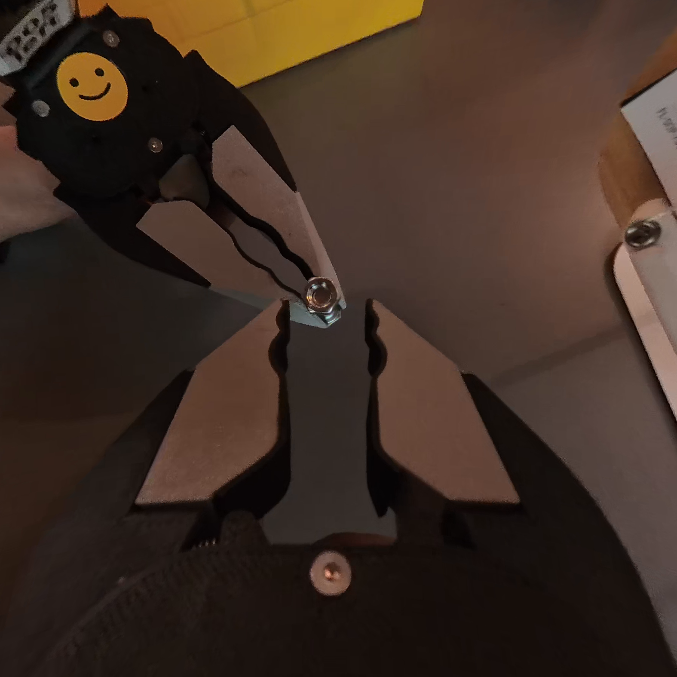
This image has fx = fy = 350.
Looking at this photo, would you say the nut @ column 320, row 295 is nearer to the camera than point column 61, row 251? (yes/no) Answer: Yes
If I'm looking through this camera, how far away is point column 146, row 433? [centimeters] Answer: 7 centimeters
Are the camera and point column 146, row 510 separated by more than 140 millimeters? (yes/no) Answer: No
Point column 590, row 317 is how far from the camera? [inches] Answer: 9 inches
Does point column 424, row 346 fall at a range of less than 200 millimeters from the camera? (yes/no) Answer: Yes
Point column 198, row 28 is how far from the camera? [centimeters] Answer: 22 centimeters
